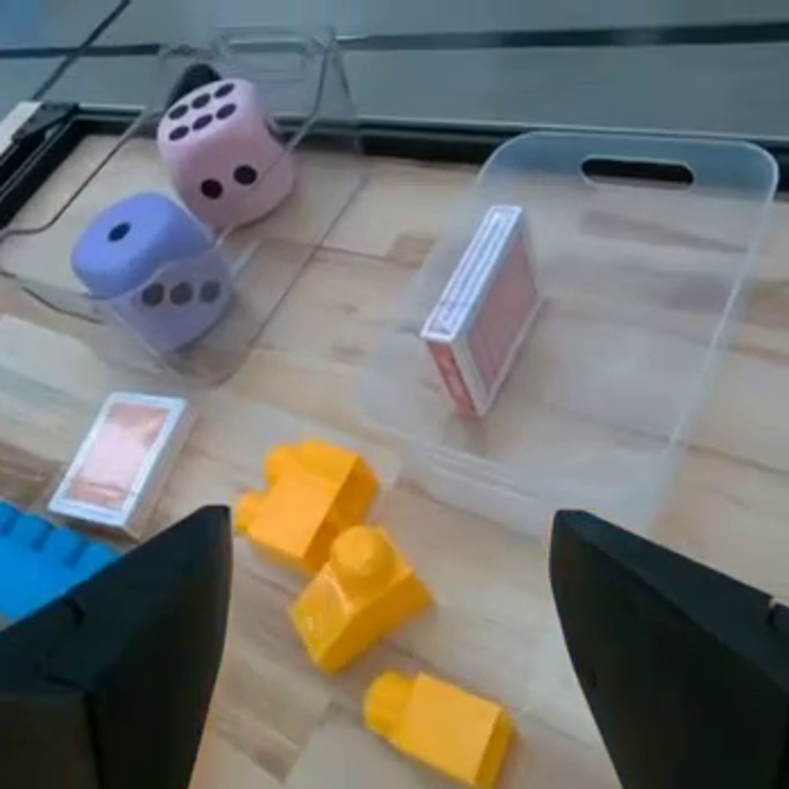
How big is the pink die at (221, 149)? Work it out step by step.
Actual span ≈ 10.4 cm
Endpoints: (194, 92), (254, 219)
Span in pixels = sqrt((254 - 194)^2 + (219 - 92)^2) = 140 px
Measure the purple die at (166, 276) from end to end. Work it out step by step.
Actual span ≈ 10.6 cm
Endpoints: (98, 215), (214, 320)
Span in pixels = sqrt((214 - 98)^2 + (320 - 215)^2) = 156 px
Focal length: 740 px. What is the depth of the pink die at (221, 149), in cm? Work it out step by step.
Depth = focal length * actual span / span in pixels = 740 * 10.4 / 140 = 55.0 cm
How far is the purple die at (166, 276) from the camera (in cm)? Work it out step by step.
Depth = focal length * actual span / span in pixels = 740 * 10.6 / 156 = 50.3 cm
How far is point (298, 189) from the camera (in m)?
0.582
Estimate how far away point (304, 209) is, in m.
0.564
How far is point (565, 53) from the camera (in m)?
2.002
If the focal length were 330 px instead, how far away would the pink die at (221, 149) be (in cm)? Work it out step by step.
Depth = focal length * actual span / span in pixels = 330 * 10.4 / 140 = 24.5 cm
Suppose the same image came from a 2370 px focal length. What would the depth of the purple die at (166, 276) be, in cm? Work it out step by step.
Depth = focal length * actual span / span in pixels = 2370 * 10.6 / 156 = 161.0 cm
